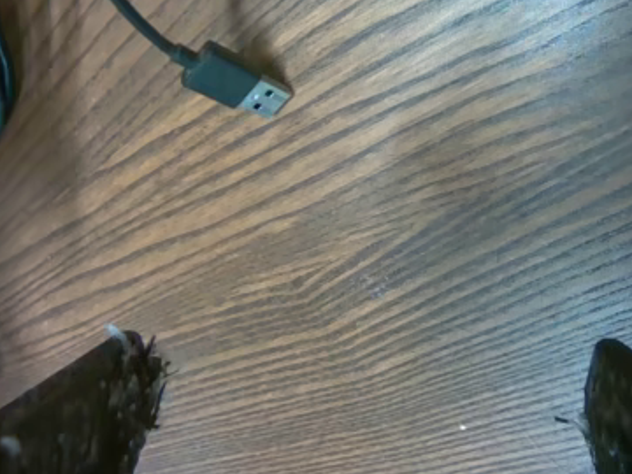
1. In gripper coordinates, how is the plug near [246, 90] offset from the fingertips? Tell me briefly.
The fingertips need to go 1.6 inches left, 0.7 inches up and 3.6 inches forward.
